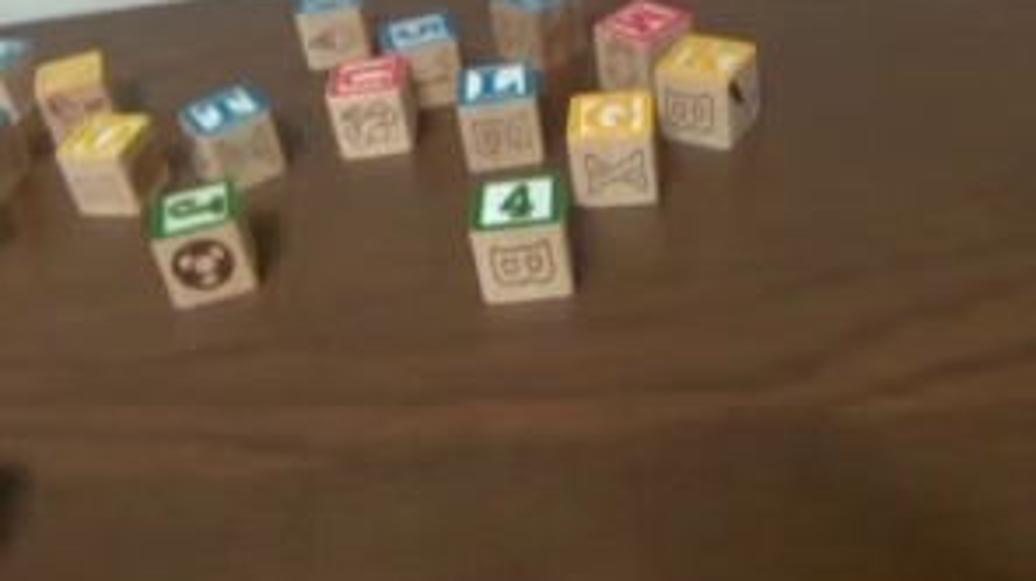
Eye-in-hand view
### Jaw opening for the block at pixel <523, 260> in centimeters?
Something like 2.9 centimeters.

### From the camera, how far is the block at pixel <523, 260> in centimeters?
That's 36.9 centimeters.

